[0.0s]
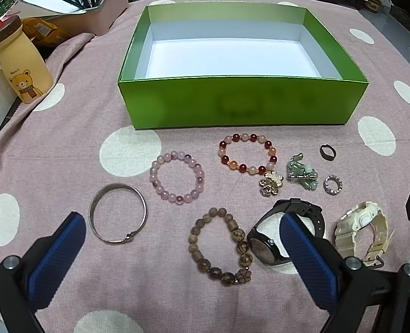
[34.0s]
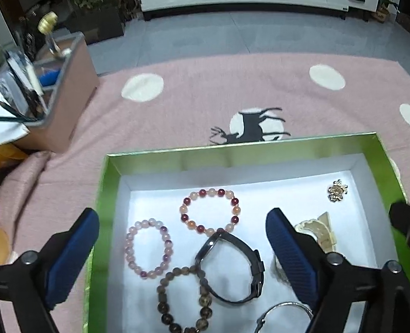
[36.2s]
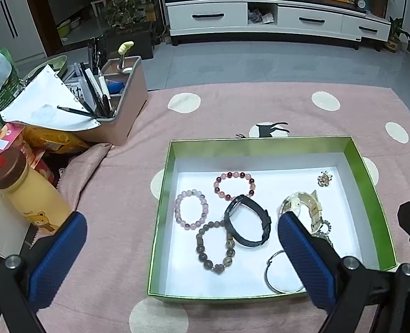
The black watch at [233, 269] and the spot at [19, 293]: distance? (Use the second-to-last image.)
Around 19.2 centimeters

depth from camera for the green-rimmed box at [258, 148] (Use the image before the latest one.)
Around 20.4 centimeters

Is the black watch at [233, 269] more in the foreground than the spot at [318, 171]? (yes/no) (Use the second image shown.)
Yes

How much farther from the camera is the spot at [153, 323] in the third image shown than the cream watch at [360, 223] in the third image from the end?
6.5 centimeters

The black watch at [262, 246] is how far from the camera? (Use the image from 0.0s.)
Around 18.0 centimeters

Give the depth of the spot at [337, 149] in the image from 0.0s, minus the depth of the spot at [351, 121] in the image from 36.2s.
-17.9 centimeters

